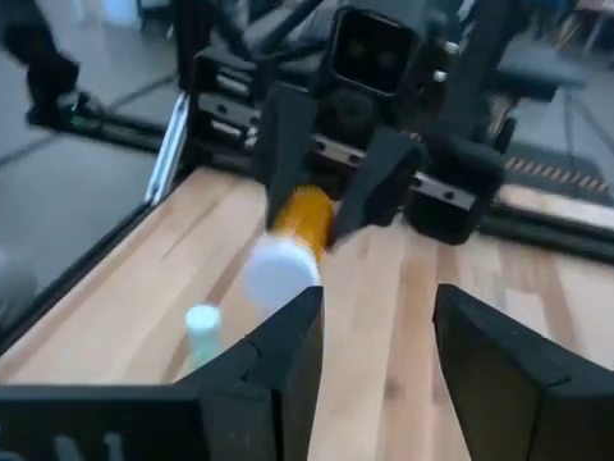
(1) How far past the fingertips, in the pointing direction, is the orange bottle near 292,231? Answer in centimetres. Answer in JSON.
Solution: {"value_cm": 5.6}
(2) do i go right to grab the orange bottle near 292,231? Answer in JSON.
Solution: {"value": false}
